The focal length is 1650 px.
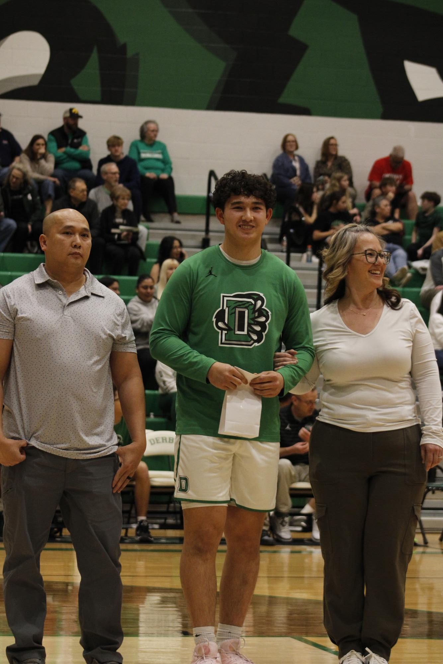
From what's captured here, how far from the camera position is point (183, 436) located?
5.65 meters

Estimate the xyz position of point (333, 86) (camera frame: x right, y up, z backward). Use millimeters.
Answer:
(1544, 3375, -22641)

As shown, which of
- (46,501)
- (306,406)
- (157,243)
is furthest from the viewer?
(157,243)

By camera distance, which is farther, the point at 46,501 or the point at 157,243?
the point at 157,243

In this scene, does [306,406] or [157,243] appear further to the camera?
[157,243]

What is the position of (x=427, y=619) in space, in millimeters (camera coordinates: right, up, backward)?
(955, -1332, -7625)

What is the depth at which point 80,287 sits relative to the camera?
5656mm

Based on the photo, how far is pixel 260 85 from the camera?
73.2 feet

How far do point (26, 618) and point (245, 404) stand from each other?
100cm

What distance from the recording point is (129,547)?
36.4ft

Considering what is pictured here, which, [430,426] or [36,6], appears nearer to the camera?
[430,426]

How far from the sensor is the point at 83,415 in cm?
542

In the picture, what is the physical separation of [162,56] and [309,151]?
2.42 meters

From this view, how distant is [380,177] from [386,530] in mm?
16699

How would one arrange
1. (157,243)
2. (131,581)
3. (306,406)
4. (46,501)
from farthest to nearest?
(157,243) → (306,406) → (131,581) → (46,501)

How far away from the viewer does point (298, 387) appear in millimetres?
6203

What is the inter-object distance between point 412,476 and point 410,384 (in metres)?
0.42

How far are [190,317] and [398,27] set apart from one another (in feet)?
57.8

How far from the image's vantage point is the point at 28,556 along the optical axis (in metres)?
5.27

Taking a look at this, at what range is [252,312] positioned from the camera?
571 centimetres

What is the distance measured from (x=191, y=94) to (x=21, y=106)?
232cm

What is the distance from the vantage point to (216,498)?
554 cm

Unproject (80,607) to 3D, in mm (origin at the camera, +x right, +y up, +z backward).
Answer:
(-460, -900, -5383)
